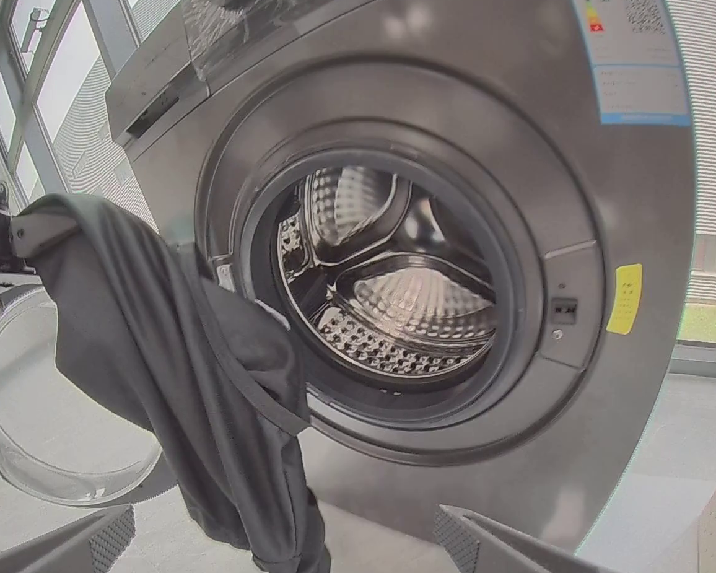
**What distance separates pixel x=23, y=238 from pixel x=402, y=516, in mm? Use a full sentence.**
The distance from pixel x=23, y=238 to pixel x=402, y=516 is 627 millimetres.

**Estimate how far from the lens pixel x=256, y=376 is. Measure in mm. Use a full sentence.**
The picture puts pixel x=256, y=376 at a depth of 205 millimetres.

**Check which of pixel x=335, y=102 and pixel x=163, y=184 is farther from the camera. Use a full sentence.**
Of pixel x=335, y=102 and pixel x=163, y=184, the one with the larger depth is pixel x=163, y=184.

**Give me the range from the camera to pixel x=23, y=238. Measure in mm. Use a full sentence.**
The camera sees pixel x=23, y=238 at a depth of 150 millimetres.

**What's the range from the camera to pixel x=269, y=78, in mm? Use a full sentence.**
The scene depth at pixel x=269, y=78 is 263 millimetres.

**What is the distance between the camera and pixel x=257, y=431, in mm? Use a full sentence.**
The picture puts pixel x=257, y=431 at a depth of 199 millimetres.

